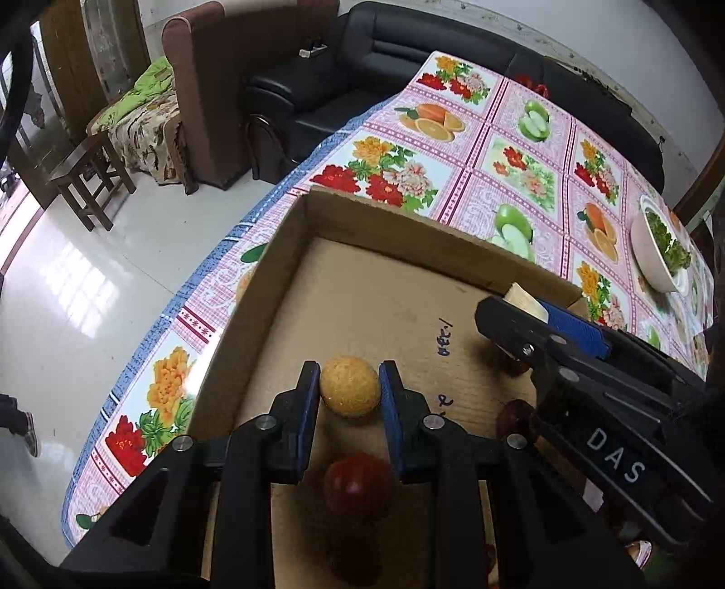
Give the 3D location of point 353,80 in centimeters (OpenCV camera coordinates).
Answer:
(2.4, -101.2, 101.8)

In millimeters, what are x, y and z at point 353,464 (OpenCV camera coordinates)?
(2, 70, 103)

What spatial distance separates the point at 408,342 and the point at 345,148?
0.601 feet

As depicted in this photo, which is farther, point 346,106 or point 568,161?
point 346,106

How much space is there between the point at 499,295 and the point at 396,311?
0.08 m

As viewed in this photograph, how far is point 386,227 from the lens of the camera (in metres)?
0.16

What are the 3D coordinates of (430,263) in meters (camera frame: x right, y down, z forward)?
(0.053, -0.021, 0.173)

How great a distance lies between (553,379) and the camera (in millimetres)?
60

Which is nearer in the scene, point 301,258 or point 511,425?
point 511,425

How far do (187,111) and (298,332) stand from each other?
1.21 m

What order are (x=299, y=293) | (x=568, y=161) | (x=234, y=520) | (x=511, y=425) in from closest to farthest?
1. (x=234, y=520)
2. (x=511, y=425)
3. (x=299, y=293)
4. (x=568, y=161)

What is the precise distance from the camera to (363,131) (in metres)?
0.24

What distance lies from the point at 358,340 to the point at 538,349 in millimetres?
94

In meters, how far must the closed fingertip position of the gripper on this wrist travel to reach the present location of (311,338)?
0.03

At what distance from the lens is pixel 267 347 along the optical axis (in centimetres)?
14.6

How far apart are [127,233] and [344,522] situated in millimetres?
1616

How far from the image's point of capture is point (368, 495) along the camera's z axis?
0.09m

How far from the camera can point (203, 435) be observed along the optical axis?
101 millimetres

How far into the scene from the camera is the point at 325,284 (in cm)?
16.5

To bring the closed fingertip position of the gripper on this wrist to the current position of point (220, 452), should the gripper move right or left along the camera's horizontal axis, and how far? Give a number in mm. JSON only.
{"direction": "left", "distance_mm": 39}

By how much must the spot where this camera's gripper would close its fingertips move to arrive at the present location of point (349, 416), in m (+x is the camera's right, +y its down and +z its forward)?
(0.001, 0.016, -0.019)

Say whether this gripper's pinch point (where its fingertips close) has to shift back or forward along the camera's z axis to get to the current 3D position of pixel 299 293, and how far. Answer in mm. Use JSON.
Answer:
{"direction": "forward", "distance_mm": 31}

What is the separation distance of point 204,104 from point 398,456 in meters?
1.21

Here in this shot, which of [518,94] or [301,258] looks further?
[518,94]

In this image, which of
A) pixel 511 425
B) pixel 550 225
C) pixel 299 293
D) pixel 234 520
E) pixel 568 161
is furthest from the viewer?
pixel 568 161

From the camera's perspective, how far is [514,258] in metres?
0.15

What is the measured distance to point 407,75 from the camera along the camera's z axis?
906 millimetres
